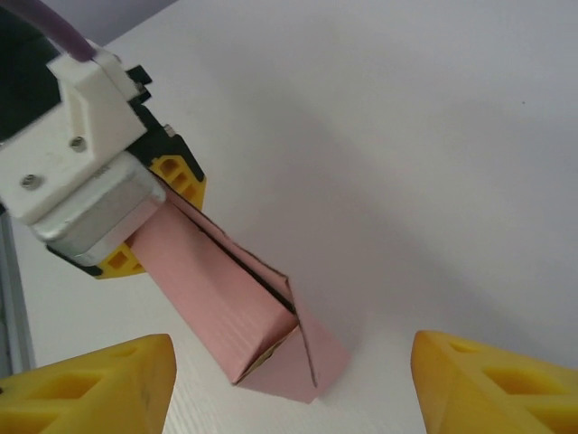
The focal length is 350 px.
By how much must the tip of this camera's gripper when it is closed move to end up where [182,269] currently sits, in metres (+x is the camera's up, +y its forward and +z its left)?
(0.011, 0.067, 0.050)

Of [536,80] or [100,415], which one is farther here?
[536,80]

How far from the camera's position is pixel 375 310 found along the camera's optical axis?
252mm

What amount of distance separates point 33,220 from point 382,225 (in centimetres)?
23.1

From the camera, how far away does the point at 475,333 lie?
22.9 centimetres

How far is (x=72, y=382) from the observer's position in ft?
0.236

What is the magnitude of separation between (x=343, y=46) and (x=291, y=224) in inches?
9.32

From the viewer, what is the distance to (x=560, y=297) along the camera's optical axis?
8.93 inches

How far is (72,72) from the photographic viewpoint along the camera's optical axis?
0.386 feet

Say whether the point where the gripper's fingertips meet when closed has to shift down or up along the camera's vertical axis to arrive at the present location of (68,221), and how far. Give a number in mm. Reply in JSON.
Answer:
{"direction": "up", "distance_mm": 34}

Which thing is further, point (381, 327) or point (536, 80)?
point (536, 80)

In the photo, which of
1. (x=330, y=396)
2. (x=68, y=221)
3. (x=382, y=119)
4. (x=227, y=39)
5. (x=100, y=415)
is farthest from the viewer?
(x=227, y=39)

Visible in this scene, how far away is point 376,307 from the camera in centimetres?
25.3

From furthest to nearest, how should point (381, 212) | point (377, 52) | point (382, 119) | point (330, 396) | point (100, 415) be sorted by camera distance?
point (377, 52) > point (382, 119) > point (381, 212) > point (330, 396) > point (100, 415)

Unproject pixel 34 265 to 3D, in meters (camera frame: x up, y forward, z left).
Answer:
(-0.050, 0.358, 0.263)

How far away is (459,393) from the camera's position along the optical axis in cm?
6.9

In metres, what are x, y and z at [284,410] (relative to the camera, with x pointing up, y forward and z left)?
(-0.129, 0.234, 0.004)

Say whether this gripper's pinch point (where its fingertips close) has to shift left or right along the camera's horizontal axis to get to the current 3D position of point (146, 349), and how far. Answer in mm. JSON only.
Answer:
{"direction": "left", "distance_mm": 34}

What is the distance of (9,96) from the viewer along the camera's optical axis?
0.504 ft

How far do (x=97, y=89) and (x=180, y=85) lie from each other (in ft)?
1.180

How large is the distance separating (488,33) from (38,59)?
39.4 cm

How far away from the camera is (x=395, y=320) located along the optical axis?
0.245 m

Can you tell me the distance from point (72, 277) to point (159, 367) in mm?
310

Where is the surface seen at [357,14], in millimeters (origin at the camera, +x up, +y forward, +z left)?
(250, 433, -82)

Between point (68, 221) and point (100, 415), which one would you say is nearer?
point (100, 415)

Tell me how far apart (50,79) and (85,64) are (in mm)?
71

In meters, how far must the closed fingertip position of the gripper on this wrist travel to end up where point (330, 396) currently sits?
0.163
